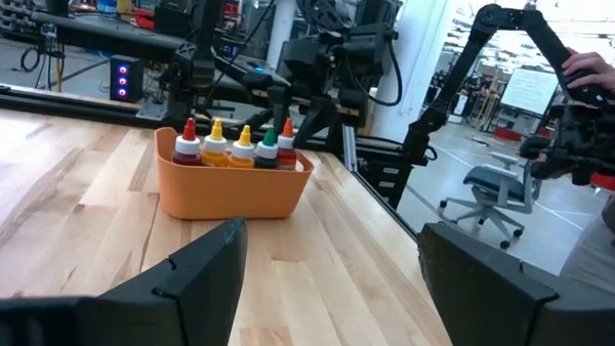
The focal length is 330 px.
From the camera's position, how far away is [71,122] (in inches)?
23.70

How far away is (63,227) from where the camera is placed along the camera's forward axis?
0.365 m

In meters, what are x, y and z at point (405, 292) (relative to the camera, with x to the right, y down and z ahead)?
(0.118, 0.144, 0.397)

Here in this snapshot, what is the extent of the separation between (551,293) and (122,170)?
54.7 centimetres

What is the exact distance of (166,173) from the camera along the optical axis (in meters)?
0.393

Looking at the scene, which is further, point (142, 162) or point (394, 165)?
point (394, 165)

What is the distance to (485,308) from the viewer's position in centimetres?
7.4

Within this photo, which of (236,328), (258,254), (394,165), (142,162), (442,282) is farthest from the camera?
(394,165)

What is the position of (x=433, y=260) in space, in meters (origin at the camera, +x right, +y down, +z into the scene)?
(0.036, 0.025, 0.096)

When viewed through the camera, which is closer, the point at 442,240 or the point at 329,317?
the point at 442,240

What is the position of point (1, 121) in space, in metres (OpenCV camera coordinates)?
(-0.514, -0.087, 0.550)

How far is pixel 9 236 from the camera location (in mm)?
336

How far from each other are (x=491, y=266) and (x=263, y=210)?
400 millimetres

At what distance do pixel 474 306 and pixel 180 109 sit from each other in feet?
2.402

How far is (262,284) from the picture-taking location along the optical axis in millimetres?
356

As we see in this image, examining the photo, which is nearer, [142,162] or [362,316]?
[362,316]

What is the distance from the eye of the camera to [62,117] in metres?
0.633

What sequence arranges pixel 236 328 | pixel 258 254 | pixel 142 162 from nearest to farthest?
pixel 236 328 < pixel 258 254 < pixel 142 162

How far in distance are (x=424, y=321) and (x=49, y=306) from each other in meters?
0.392

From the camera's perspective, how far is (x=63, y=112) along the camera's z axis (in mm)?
648

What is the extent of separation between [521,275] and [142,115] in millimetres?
771

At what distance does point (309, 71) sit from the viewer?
47.1 centimetres

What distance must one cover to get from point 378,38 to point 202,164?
0.943 feet
